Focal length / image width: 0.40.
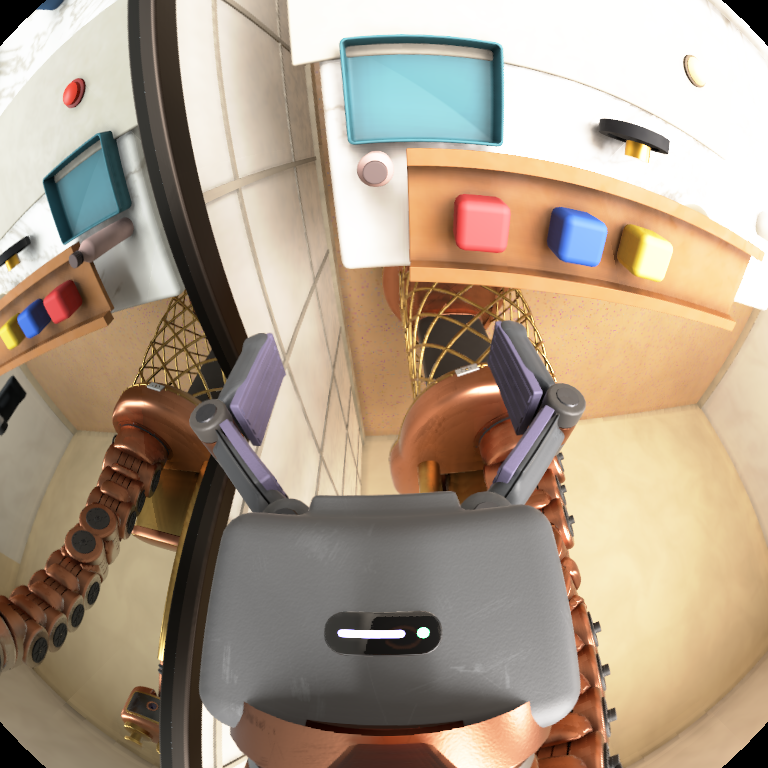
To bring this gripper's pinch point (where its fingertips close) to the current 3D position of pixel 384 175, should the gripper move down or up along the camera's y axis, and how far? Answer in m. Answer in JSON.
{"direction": "up", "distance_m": 0.163}

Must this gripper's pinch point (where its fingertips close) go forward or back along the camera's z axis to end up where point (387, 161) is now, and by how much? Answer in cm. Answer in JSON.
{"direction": "forward", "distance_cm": 10.0}

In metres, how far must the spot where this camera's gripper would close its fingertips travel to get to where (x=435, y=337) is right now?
1.041

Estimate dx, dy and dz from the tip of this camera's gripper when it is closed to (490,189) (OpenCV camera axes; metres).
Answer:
(0.109, -0.183, 0.125)

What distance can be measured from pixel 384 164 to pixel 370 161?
13mm

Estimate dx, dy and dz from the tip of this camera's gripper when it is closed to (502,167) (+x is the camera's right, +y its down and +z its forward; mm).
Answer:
(111, -186, 89)

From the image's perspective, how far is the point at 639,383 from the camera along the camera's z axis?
1889 millimetres

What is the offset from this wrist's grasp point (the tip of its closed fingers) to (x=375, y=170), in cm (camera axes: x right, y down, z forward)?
(-0.7, -16.6, 8.6)

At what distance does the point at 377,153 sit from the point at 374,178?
0.127ft

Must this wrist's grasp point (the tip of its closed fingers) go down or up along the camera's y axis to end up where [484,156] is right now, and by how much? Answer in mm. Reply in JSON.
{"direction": "up", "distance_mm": 193}

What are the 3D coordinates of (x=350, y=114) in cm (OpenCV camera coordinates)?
(-3.9, -31.2, 26.0)

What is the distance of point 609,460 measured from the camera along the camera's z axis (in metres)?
1.876

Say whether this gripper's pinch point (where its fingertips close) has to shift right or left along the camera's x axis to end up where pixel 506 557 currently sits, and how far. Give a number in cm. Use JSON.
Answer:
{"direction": "right", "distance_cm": 2.2}

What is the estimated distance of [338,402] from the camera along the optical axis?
4.416 feet

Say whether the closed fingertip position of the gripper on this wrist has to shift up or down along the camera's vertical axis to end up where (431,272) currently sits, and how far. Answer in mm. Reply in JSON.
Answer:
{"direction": "up", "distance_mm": 104}

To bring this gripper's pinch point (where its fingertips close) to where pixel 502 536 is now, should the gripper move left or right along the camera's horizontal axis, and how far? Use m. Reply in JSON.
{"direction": "right", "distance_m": 0.022}

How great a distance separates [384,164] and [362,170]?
24mm

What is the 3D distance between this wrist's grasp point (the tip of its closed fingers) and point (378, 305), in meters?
1.397

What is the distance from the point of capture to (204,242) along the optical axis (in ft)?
0.868

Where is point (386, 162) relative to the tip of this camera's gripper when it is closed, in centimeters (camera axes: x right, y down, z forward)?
(0.2, -18.8, 9.9)
